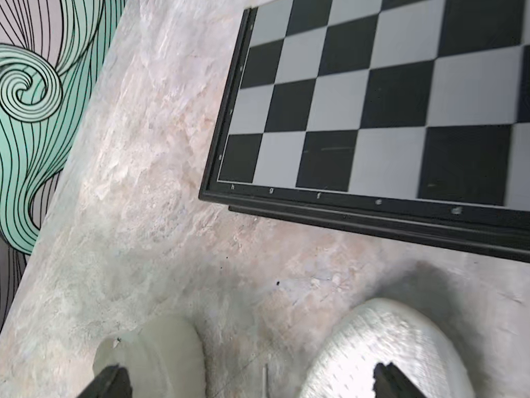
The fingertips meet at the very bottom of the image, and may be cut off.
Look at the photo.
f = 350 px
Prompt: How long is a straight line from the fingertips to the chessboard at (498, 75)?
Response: 0.168 m

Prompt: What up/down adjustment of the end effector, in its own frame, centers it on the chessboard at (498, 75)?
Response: 0.059 m up

